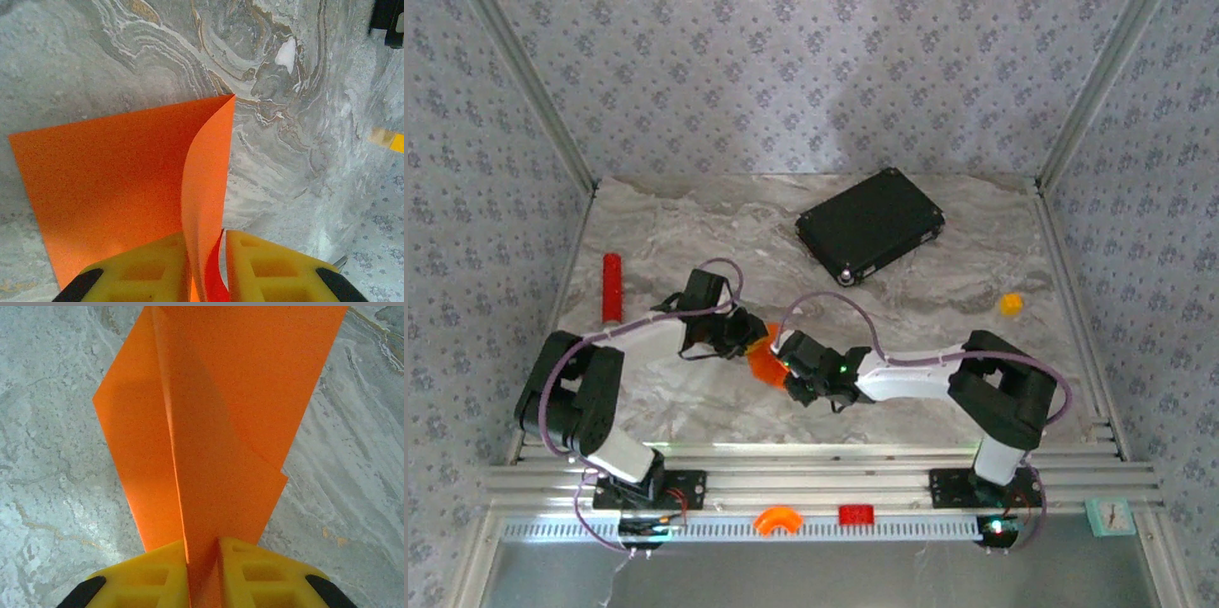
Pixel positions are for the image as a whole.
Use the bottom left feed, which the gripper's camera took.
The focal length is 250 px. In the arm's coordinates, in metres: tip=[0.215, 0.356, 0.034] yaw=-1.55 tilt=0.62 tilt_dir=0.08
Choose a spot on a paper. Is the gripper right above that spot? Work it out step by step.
Paper: at (215, 419)
Spot straight below the gripper: (205, 550)
Offset right in the picture ≈ 0.005 m
Offset up in the picture ≈ 0.054 m
Picture right, in the arm's axes = (cos(yaw), sin(yaw)) = (cos(-1.55), sin(-1.55)) = (0.021, -1.000)
Picture up, in the arm's axes = (-sin(yaw), cos(yaw)) = (1.000, 0.021)
Move = offset right · picture right + offset up · picture up = 0.005 · (0.021, -1.000) + 0.054 · (1.000, 0.021) = (0.054, -0.004) m
Goal = tip + move = (0.215, 0.356) + (0.054, -0.004) = (0.269, 0.352) m
Length of the move = √(0.054² + (-0.004)²) = 0.054 m
Lined up (within 0.02 m)? 0.054 ≥ 0.02, so no
